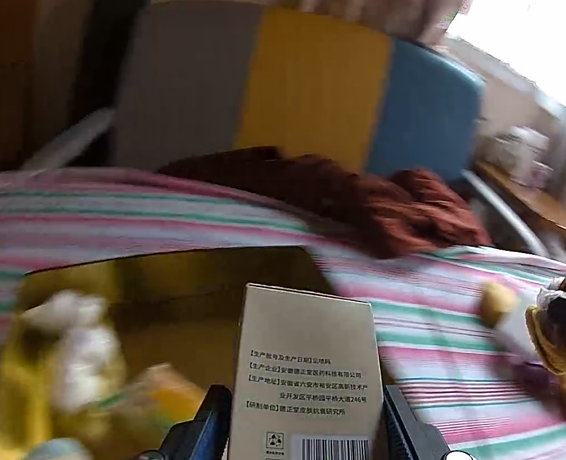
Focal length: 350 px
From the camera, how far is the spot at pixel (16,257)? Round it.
32 cm.
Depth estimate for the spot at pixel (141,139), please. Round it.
94 cm.
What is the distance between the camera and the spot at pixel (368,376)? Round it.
10 cm.
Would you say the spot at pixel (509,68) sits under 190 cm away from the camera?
Yes.
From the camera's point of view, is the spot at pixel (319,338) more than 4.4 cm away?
Yes.
